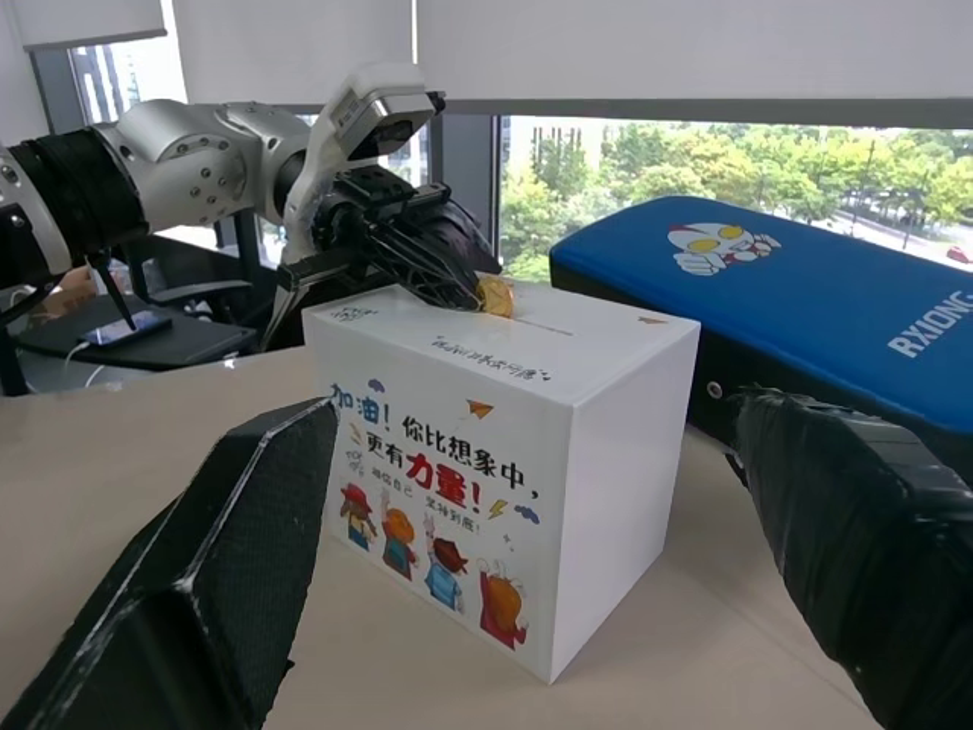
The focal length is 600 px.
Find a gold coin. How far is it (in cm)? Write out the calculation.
Pixel: (494, 292)
Edges: (495, 277), (495, 315)
Size in pixels = 315 − 277 = 38 px
True size ≈ 1.9 cm
Depth = focal length × true size / size in pixels = 600 × 1.9 / 38 = 30.0 cm
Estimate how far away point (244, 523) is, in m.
0.068
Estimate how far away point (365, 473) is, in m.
0.307
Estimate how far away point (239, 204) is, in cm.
34.1
